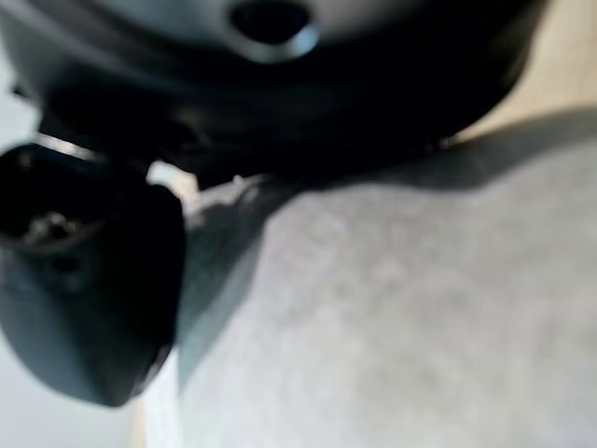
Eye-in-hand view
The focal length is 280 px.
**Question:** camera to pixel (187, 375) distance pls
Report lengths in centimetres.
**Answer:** 8cm

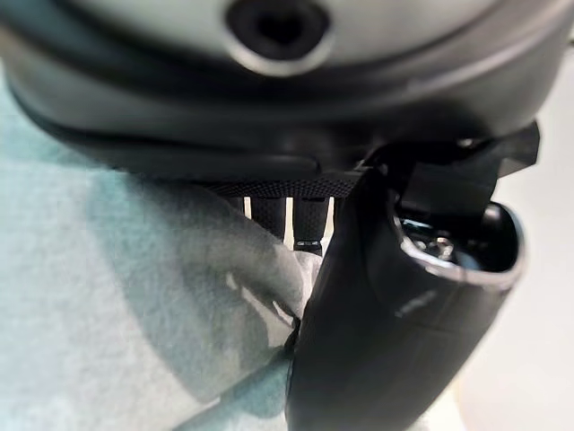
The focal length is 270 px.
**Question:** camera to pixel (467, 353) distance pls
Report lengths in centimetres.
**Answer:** 7cm

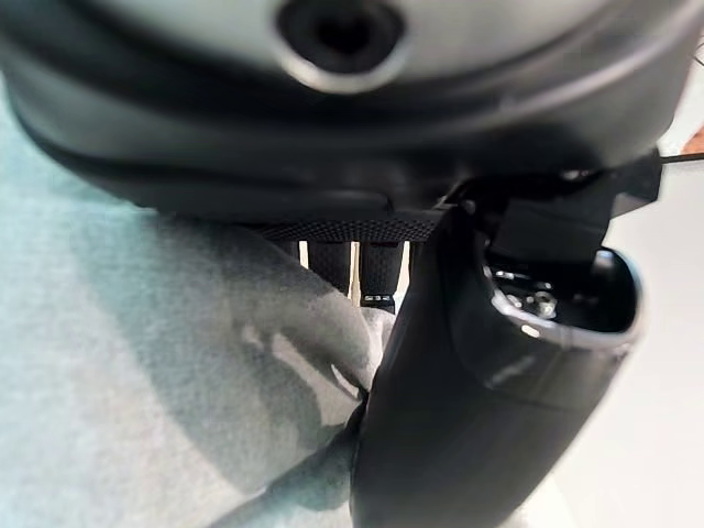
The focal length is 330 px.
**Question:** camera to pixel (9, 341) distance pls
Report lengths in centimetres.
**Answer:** 5cm

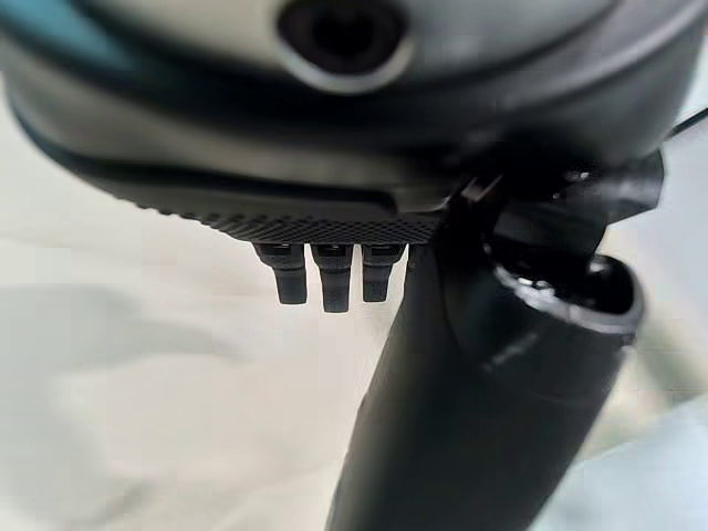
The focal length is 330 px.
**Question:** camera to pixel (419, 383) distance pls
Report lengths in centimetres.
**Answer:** 7cm

